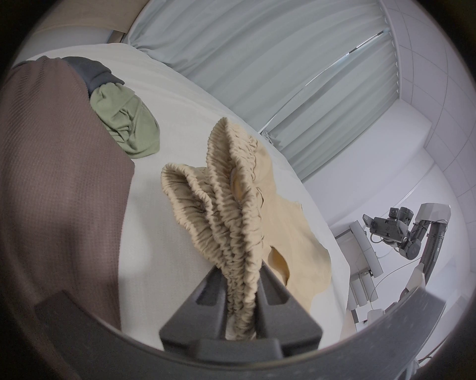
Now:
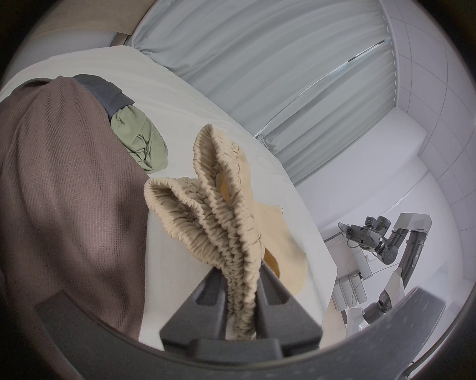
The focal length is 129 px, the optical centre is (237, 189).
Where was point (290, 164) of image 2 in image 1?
[296, 160]
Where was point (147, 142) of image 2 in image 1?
[132, 118]
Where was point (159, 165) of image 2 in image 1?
[147, 148]
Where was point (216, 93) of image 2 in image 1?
[216, 88]
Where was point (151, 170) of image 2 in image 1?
[137, 153]
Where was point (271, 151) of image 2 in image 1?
[277, 147]
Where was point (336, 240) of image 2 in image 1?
[345, 237]
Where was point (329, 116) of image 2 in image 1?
[334, 109]
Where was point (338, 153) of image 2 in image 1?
[344, 147]
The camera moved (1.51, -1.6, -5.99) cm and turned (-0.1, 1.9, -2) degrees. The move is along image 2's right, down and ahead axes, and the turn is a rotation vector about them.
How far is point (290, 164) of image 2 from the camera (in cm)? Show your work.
Same point in image 1: (296, 160)
Lens distortion: small
Without the rotation = (296, 160) rotated by (0.1, -1.9, 2) degrees = (292, 162)
Shift in x = 292 − 290 = 2 px, too small to triangulate
Estimated depth ≈ 180.7 cm
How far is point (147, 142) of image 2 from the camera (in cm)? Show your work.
Same point in image 1: (132, 118)
Lens distortion: too large to triangulate
Estimated depth ≈ 17.4 cm
